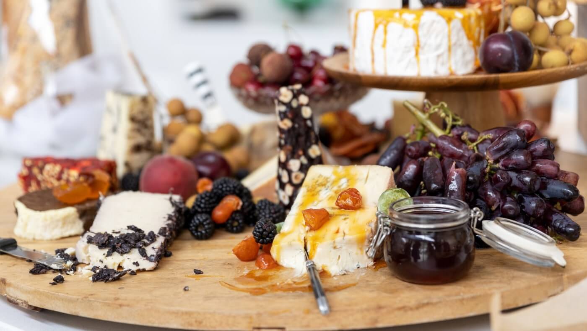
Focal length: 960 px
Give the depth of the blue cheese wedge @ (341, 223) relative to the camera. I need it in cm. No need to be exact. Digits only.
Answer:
80
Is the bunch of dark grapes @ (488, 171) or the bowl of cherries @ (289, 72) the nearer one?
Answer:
bunch of dark grapes
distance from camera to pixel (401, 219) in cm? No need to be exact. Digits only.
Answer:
74
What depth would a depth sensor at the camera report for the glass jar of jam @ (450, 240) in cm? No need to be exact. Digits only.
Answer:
73
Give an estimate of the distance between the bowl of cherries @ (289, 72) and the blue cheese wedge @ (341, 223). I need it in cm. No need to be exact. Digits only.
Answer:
34
